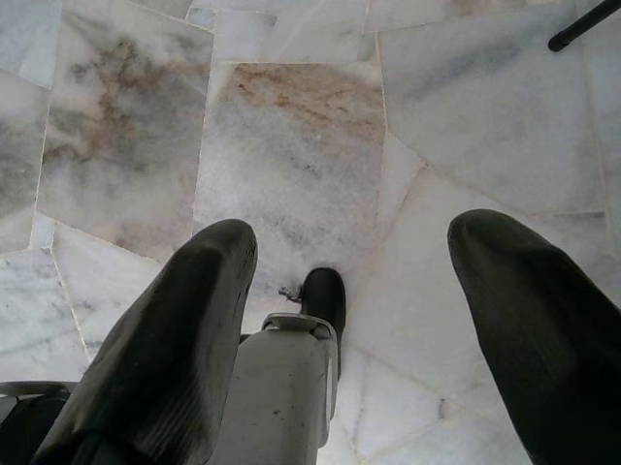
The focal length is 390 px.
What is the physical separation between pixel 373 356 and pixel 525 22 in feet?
1.920

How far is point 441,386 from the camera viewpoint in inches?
24.13

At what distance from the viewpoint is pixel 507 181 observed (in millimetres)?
615

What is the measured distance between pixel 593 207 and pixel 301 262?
1.503 ft

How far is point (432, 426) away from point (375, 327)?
0.175 meters

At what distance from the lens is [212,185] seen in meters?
0.669

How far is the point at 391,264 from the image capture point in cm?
62.9

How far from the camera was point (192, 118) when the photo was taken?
2.227 feet

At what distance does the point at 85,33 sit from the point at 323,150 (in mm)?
491

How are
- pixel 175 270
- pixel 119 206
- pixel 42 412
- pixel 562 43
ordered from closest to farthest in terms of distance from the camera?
pixel 175 270, pixel 42 412, pixel 562 43, pixel 119 206

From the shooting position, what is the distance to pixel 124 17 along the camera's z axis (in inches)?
27.69

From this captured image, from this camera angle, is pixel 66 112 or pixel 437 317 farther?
pixel 66 112

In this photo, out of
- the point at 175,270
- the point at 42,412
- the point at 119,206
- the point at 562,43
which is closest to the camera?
the point at 175,270

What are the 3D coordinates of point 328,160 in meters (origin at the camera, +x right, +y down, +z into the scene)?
(0.028, -0.112, 0.649)

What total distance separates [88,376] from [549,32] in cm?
76.7

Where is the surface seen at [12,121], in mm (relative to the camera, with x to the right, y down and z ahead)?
(-553, -198, 724)

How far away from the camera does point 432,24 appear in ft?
2.097

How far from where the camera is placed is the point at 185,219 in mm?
672

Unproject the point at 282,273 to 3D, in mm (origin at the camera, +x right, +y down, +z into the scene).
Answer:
(-47, 74, 650)

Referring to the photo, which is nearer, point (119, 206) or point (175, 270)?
point (175, 270)

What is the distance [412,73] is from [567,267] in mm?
638

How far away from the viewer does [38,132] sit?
716mm

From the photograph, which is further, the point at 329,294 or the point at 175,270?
the point at 329,294
